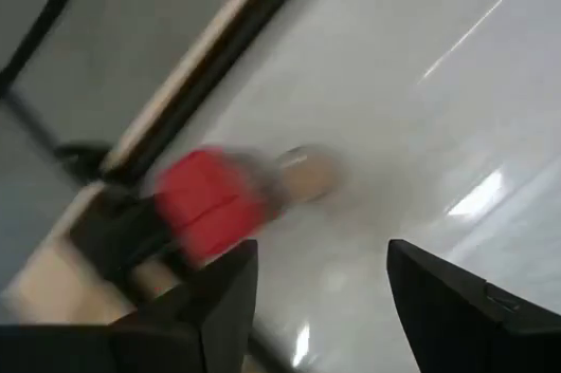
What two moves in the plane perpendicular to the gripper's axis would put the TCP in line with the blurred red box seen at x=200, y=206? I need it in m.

The gripper should go 0.069 m left and 0.027 m down.

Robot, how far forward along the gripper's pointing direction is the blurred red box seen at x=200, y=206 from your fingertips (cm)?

10.6 cm along the approach axis.

